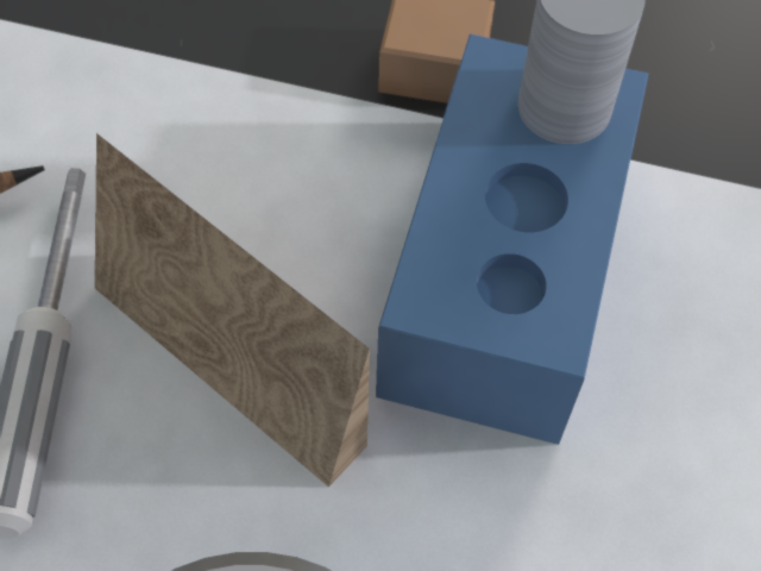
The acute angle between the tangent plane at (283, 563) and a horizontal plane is 44 degrees.
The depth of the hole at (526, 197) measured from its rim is 7 millimetres.
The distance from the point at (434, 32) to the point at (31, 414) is 193 millimetres.
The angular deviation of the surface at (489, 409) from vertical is 0 degrees.
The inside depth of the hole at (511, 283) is 7 millimetres.
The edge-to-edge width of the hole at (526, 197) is 25 millimetres.
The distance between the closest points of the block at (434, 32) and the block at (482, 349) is 9 millimetres.
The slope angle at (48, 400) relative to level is 51 degrees.
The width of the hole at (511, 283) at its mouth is 20 millimetres.
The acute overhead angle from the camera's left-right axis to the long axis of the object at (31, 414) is 87 degrees.
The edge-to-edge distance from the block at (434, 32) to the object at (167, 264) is 109 millimetres.
